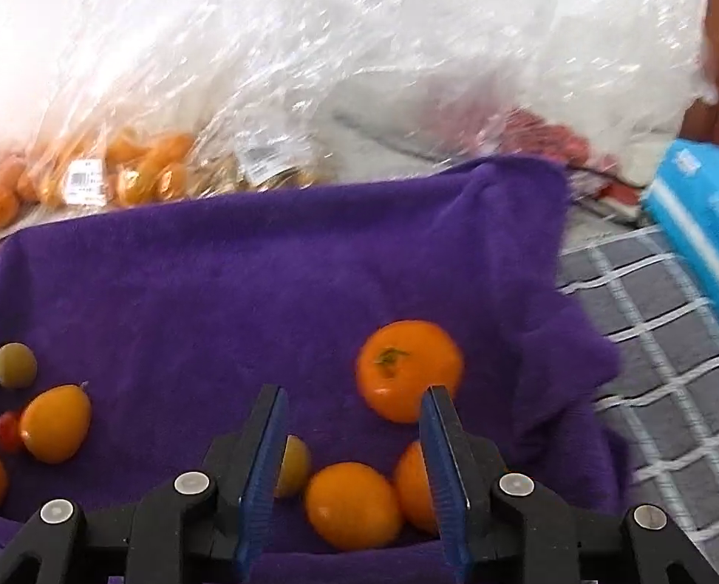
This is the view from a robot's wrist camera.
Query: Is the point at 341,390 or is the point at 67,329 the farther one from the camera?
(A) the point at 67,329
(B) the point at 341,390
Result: (A) the point at 67,329
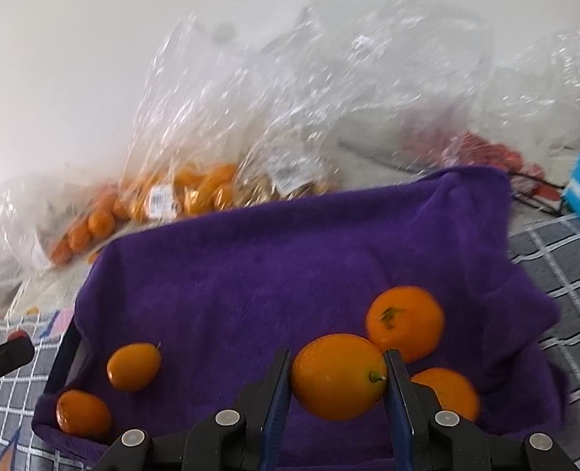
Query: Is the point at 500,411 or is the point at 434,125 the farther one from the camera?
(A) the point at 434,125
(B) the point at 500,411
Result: (A) the point at 434,125
